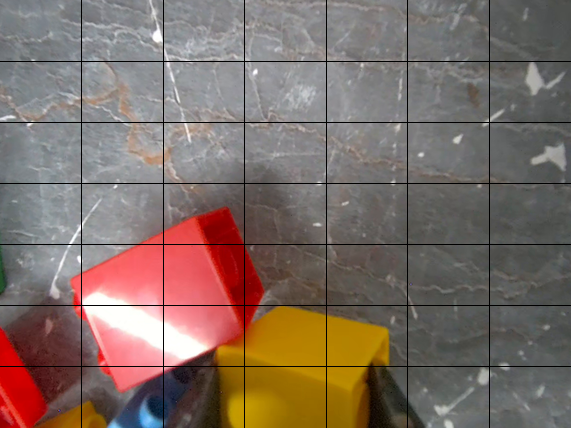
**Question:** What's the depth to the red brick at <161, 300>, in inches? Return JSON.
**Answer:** {"value_in": 3.4}

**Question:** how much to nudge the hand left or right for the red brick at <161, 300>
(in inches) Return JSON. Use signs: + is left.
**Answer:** {"left_in": 1.4}

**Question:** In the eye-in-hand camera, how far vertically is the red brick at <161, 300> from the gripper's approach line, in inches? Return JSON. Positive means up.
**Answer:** {"up_in": 1.0}

